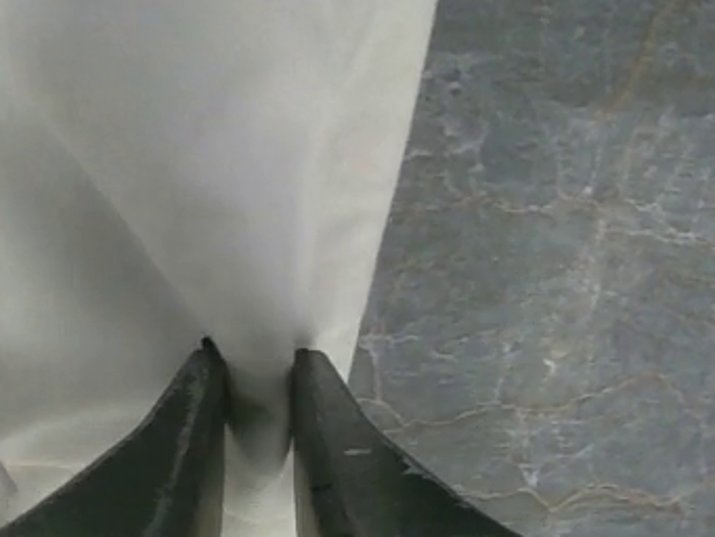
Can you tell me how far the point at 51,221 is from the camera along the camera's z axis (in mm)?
133

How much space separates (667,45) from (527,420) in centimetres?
7.0

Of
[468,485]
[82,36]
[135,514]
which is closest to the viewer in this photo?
[135,514]

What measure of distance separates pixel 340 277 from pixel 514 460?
5.5 centimetres

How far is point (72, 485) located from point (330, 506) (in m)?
0.026

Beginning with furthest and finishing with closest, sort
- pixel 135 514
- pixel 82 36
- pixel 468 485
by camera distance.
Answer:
pixel 468 485 → pixel 82 36 → pixel 135 514

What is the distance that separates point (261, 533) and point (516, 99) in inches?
3.44

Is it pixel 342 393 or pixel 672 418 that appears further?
pixel 672 418

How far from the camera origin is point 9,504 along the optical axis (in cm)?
14.9

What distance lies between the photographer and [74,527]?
0.077 m

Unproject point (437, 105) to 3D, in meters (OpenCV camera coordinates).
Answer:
(0.012, -0.025, 0.141)

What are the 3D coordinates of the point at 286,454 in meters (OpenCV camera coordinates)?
(-0.013, 0.032, 0.156)

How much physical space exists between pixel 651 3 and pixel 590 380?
0.222 ft

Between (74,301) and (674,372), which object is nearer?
(74,301)

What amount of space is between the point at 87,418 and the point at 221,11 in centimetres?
6.9

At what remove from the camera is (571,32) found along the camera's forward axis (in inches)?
5.61

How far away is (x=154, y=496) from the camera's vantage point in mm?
86

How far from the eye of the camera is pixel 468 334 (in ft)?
0.525

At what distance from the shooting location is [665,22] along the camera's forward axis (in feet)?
0.481

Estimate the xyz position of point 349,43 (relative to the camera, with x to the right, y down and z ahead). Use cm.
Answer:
(-0.2, -3.3, 13.2)

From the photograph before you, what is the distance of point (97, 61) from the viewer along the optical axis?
0.125 m

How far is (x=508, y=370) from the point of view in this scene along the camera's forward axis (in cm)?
16.6

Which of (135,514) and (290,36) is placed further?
(290,36)
